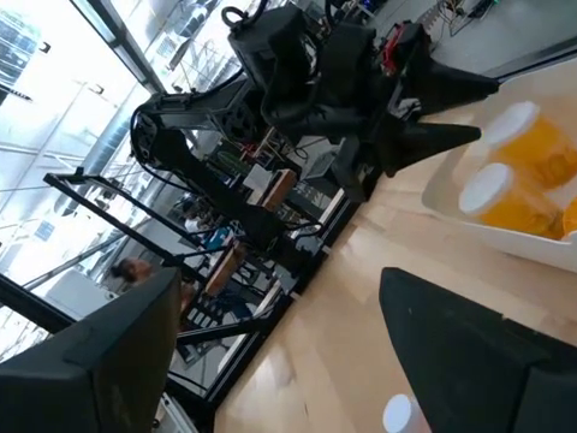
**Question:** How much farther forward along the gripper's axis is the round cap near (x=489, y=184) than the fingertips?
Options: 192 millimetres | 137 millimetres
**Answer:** 192 millimetres

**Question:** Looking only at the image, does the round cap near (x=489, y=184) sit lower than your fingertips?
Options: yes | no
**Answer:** no

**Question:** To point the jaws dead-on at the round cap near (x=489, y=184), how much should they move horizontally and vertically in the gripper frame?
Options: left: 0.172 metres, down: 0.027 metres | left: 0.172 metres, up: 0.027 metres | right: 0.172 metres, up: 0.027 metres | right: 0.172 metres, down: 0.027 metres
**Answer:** right: 0.172 metres, down: 0.027 metres

